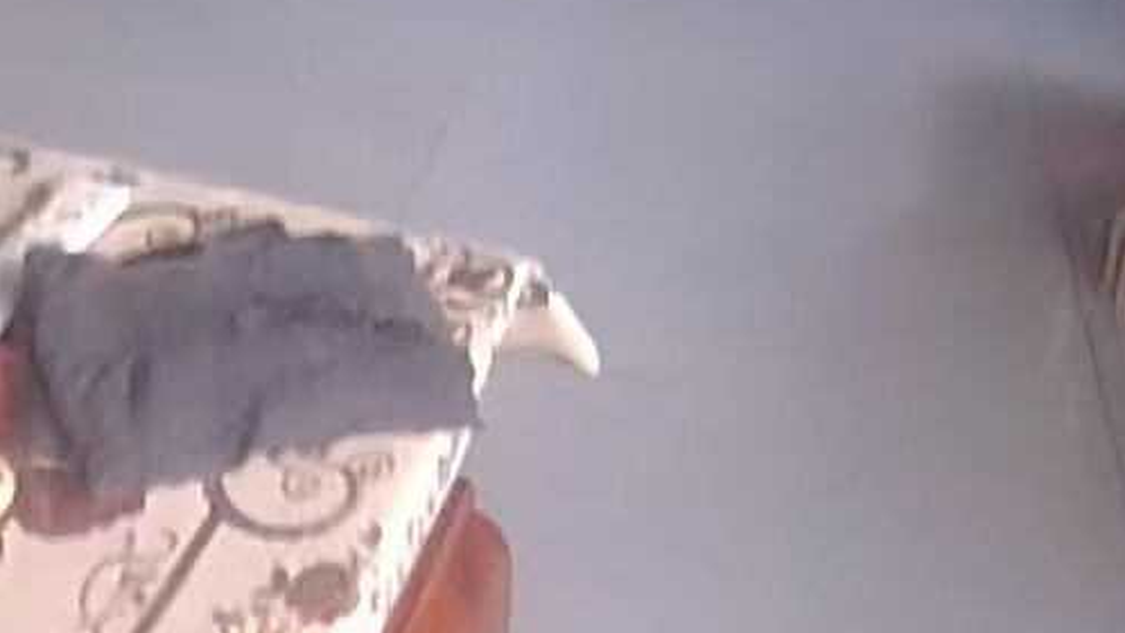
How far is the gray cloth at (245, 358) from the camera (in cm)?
71.6
